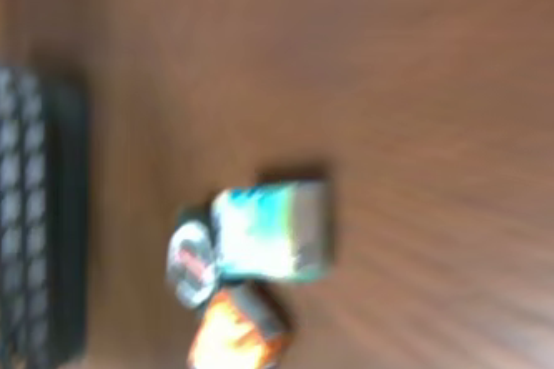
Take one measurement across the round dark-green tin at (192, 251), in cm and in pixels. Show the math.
Physical span ≈ 7.0 cm
Edge pixels: (192, 210), (192, 308)
Apparent span = 308 - 210 = 98 px
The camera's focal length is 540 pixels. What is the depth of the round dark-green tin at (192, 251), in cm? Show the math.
Distance = focal length · physical span / apparent span = 540 · 7.0 / 98 = 38.6 cm
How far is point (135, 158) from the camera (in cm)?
48.4
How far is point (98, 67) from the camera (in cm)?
52.1
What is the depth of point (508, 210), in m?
0.23
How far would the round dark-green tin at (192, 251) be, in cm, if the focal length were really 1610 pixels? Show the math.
Distance = focal length · physical span / apparent span = 1610 · 7.0 / 98 = 115.0 cm
